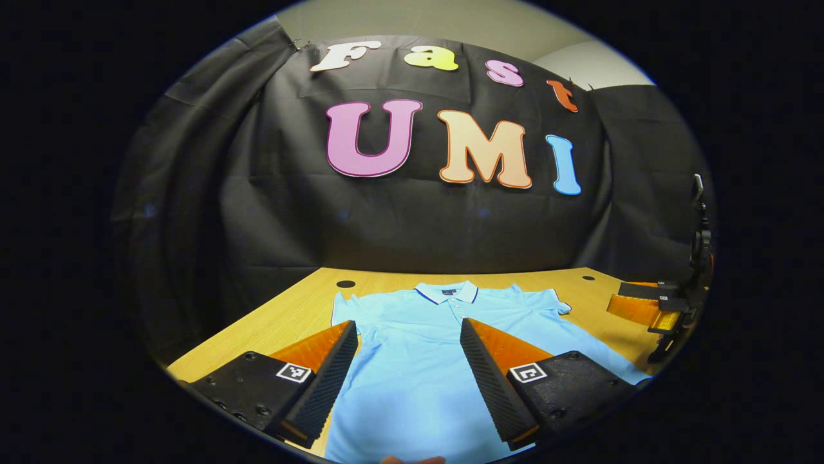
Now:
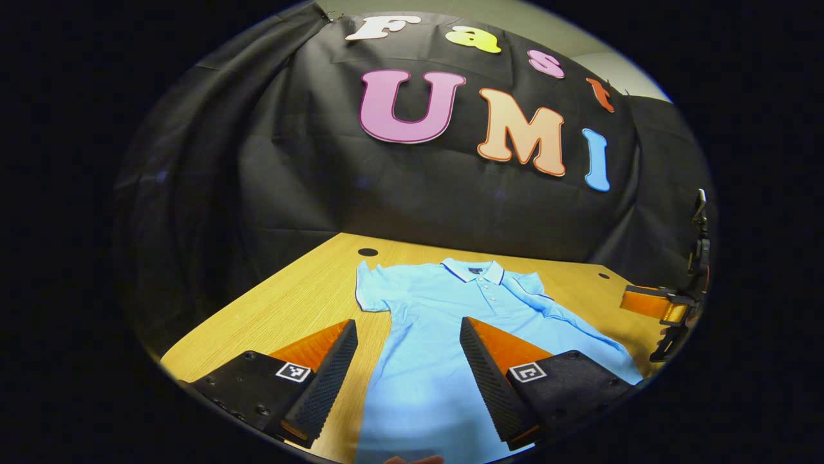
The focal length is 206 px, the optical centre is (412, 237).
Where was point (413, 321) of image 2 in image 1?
[382, 342]
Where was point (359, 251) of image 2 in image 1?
[337, 284]
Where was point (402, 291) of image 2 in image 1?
[374, 317]
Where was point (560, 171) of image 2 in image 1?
[526, 183]
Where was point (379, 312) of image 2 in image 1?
hidden
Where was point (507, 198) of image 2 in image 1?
[475, 218]
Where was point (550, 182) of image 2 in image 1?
[517, 195]
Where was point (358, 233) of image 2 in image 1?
[337, 267]
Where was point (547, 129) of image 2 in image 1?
[508, 142]
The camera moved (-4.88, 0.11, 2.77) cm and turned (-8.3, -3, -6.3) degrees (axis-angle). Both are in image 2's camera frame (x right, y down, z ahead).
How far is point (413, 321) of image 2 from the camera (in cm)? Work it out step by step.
Match in image 1: (382, 342)
Lens distortion: too large to triangulate
Estimated depth ≈ 27.1 cm
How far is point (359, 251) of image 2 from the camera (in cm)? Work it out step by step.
Match in image 1: (337, 284)
Lens distortion: too large to triangulate
Estimated depth ≈ 51.9 cm
